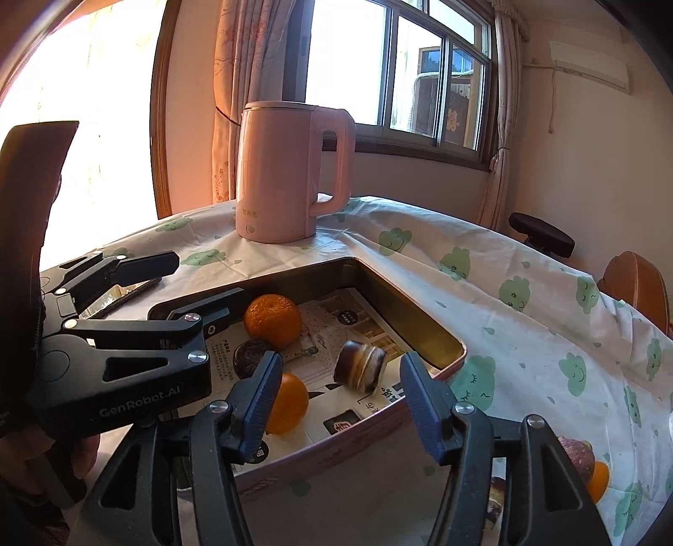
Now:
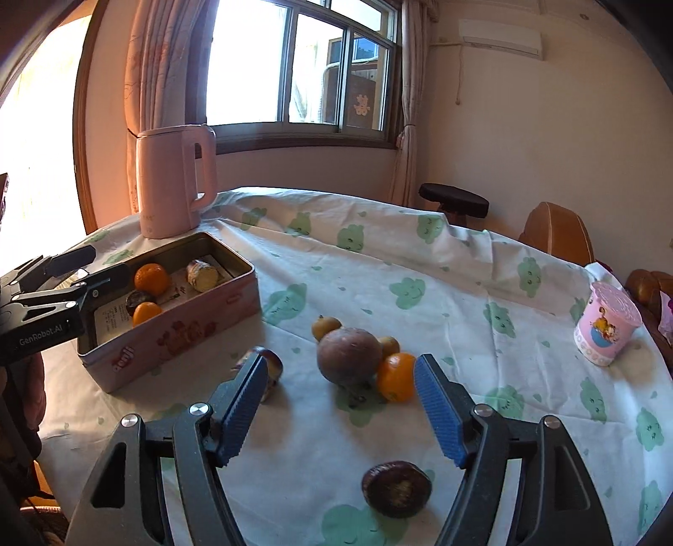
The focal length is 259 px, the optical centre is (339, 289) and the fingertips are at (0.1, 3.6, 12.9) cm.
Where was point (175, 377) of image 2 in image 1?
[340, 504]
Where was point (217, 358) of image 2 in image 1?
[404, 473]
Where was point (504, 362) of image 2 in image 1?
[637, 456]
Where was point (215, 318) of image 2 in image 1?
[405, 416]
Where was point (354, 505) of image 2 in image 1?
out of view
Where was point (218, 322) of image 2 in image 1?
[406, 419]
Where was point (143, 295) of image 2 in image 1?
[265, 348]
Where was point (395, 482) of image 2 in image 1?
out of view
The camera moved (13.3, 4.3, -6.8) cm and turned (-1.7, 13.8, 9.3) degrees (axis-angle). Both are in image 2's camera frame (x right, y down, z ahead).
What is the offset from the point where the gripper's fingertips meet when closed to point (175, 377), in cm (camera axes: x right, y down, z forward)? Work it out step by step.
Match in image 1: (340, 504)
Lens distortion: too large to triangulate
Depth ≈ 17.8 cm
Right of the camera ≈ -13.9 cm
Down from the camera ≈ 7.5 cm
Offset = (right, down, depth) − fingertips = (-13.9, 7.5, 17.8) − (0.1, 3.6, 12.9) = (-14.0, 3.9, 4.9) cm
Between the fingers? no
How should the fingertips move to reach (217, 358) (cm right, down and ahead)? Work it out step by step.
Match in image 1: (404, 473)
Lens distortion: too large to triangulate
Depth ≈ 20.4 cm
Right of the camera ≈ -10.7 cm
Down from the camera ≈ 6.1 cm
Offset = (right, down, depth) − fingertips = (-10.7, 6.1, 20.4) − (0.1, 3.6, 12.9) = (-10.8, 2.5, 7.5) cm
Between the fingers? no
